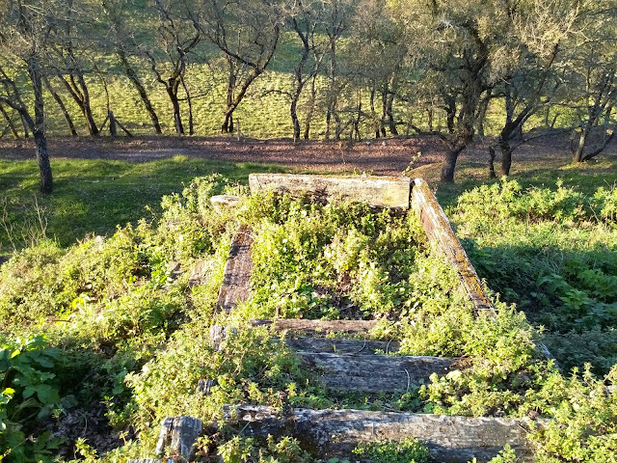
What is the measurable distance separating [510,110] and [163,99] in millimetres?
21288

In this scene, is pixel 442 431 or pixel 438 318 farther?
pixel 438 318

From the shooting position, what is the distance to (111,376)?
5.13 metres

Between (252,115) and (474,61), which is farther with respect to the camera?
(252,115)

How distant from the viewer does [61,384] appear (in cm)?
525

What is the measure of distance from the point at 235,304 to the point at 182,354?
2028 millimetres

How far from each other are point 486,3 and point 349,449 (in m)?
17.5

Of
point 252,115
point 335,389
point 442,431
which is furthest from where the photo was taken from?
point 252,115

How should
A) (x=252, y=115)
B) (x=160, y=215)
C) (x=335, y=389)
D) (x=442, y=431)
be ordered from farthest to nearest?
1. (x=252, y=115)
2. (x=160, y=215)
3. (x=335, y=389)
4. (x=442, y=431)

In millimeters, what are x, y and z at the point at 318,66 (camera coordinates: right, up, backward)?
(502, 8193, -25562)

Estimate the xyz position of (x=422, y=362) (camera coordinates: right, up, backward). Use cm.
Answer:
(94, -108, -425)

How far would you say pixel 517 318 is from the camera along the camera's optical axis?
4203 millimetres

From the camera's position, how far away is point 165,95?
32844 mm

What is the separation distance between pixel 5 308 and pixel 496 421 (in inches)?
283

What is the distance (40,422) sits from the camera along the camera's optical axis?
4.79m

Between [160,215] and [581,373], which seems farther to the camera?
[160,215]

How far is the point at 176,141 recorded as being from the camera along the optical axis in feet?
87.8

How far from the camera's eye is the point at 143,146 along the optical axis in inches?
1009

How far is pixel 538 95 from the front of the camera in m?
18.6

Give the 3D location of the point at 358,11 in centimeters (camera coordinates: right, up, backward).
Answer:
(232, 1030, -2412)

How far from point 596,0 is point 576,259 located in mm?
14562

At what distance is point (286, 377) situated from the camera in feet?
12.8

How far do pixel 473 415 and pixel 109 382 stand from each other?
3.54 meters
